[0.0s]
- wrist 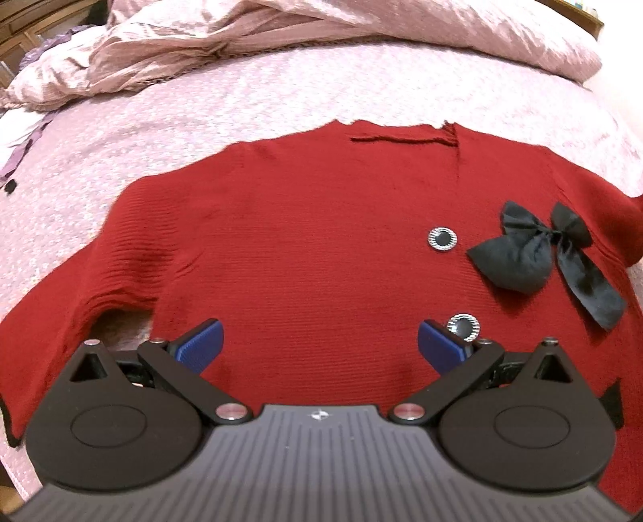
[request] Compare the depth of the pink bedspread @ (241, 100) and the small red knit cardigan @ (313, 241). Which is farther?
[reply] The pink bedspread
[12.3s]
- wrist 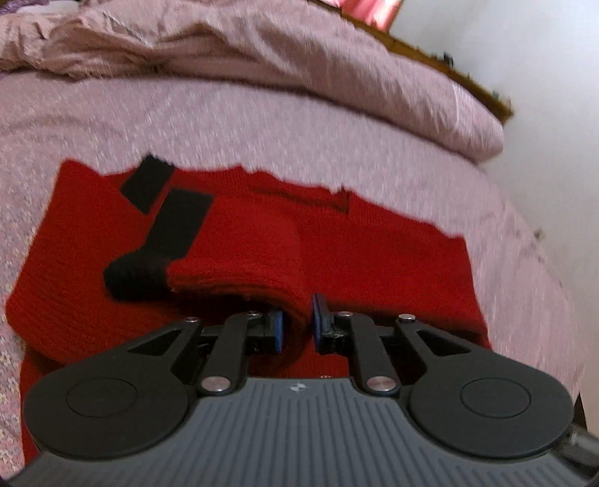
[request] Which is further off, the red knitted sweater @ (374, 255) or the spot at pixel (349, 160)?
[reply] The spot at pixel (349, 160)
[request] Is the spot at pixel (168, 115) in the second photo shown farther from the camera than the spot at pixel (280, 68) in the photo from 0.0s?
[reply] No
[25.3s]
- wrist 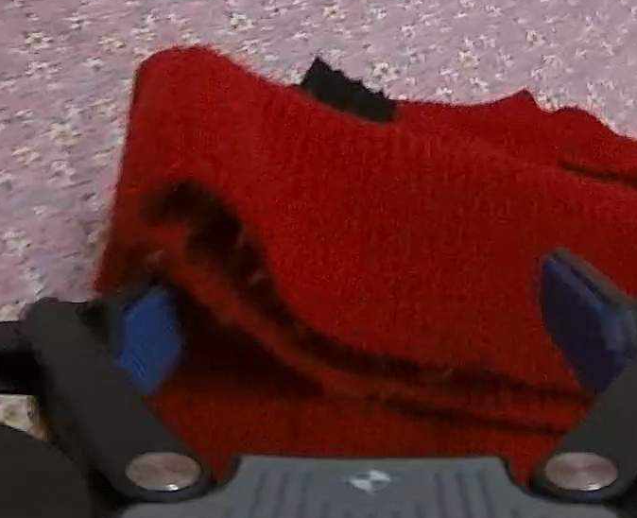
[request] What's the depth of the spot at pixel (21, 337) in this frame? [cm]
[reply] Approximately 9.3 centimetres
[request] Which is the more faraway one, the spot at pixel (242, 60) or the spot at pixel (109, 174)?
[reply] The spot at pixel (242, 60)
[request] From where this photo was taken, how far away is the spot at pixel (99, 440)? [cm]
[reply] Approximately 7.2 centimetres
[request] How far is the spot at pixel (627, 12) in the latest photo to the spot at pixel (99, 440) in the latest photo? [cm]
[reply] Approximately 42.8 centimetres
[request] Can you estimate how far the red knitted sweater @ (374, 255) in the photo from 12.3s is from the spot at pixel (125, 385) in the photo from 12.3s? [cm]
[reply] Approximately 25.7 centimetres
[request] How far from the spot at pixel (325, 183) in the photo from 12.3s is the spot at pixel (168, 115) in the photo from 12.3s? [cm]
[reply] Approximately 26.3 centimetres
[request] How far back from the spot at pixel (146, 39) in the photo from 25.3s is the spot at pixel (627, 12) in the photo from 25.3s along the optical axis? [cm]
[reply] Approximately 10.8 centimetres
